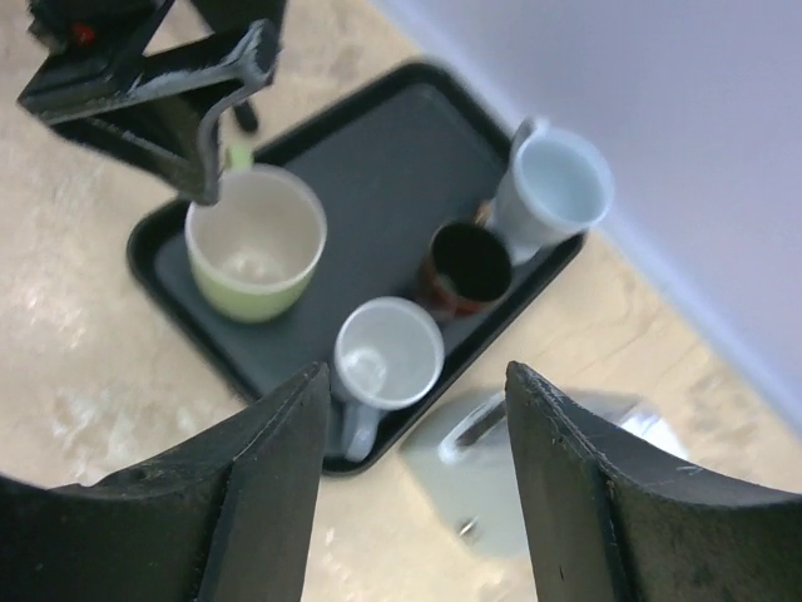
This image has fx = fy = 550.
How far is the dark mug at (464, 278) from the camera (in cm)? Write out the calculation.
Physical size ~ 7.0 cm
Opposite edges: (464, 222), (464, 316)
Size in the image = 316 - 222 = 94 px
Depth = focal length * physical size / size in the image = 550 * 7.0 / 94 = 41.0 cm
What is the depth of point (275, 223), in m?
0.382
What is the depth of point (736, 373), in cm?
55.2
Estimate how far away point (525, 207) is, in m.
0.416
